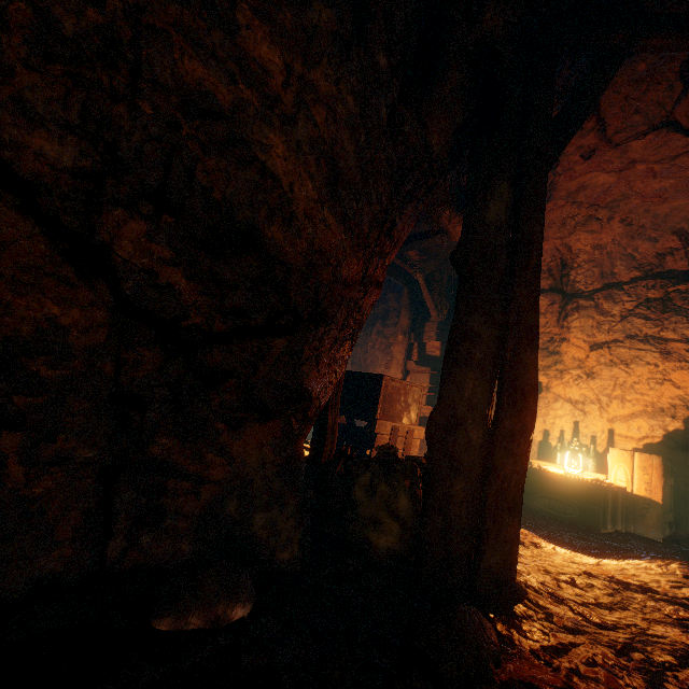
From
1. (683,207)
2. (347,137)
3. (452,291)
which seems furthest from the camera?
(452,291)

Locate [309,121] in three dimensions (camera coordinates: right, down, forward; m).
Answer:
(-0.18, -1.14, 1.76)

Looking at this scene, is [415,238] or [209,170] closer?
[209,170]

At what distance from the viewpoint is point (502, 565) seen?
1.94 m

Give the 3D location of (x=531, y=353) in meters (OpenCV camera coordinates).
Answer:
(1.16, 0.06, 2.14)

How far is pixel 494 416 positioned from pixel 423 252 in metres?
5.92

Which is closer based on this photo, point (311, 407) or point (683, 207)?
point (311, 407)

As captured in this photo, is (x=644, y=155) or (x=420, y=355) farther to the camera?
(x=420, y=355)

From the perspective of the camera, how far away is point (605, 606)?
2322mm

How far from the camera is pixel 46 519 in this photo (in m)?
1.38

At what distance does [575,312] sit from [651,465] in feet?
8.51

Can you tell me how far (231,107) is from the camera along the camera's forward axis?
156 centimetres

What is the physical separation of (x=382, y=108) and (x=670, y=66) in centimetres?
311

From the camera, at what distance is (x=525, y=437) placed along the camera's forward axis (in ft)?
6.71

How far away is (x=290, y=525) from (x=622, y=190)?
19.5 ft

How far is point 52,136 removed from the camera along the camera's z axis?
4.16 feet

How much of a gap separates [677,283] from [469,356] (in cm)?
559

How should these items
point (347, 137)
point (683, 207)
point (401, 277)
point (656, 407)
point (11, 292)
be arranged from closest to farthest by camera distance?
point (11, 292) < point (347, 137) < point (683, 207) < point (656, 407) < point (401, 277)

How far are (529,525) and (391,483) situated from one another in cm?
309

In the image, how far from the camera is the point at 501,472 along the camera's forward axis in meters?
2.03

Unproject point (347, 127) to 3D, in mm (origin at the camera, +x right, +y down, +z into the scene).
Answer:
(15, -1215, 1930)

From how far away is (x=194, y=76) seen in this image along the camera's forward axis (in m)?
1.47

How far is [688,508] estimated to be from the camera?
482 centimetres
